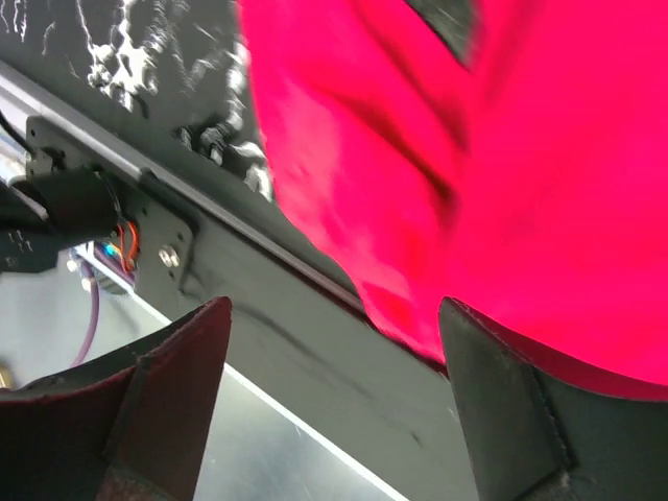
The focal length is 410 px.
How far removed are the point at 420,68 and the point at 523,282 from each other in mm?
119

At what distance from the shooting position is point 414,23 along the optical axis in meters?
0.209

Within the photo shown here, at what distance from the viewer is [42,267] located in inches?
11.61

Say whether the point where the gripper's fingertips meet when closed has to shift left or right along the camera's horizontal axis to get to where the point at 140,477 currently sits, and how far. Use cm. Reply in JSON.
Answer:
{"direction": "left", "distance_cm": 3.8}

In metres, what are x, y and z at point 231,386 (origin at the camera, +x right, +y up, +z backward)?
(-0.098, -0.121, -0.373)

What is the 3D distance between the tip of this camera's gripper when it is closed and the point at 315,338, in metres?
0.169

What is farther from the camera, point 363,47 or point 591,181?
point 363,47

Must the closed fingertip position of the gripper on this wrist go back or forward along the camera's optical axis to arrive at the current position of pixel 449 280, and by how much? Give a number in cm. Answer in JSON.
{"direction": "forward", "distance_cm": 5.7}

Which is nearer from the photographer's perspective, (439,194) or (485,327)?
(485,327)

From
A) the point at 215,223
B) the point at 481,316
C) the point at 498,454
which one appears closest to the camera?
the point at 498,454

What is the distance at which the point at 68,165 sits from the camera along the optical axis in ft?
1.183

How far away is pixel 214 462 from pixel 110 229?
25.4 centimetres

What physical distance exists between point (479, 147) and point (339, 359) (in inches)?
7.45

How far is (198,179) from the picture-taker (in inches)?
12.44

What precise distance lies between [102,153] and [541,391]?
1.239ft

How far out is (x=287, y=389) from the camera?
34.1 cm

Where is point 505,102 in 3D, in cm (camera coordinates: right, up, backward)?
(7.1, 6.5, -17.2)

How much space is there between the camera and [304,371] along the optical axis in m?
0.326

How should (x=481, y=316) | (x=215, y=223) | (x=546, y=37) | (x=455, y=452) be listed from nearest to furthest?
(x=481, y=316)
(x=546, y=37)
(x=455, y=452)
(x=215, y=223)

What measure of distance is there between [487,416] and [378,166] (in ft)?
0.496

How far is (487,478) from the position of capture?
0.339 feet

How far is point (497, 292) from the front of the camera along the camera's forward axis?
0.192 meters

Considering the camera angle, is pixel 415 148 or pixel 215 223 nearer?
pixel 415 148

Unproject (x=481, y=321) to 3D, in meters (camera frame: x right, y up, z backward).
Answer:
(0.041, -0.019, -0.116)

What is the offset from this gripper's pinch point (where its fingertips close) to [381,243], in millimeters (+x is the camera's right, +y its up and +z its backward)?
(27, 26, -85)

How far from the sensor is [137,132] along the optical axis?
330 millimetres

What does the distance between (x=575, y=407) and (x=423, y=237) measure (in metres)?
0.154
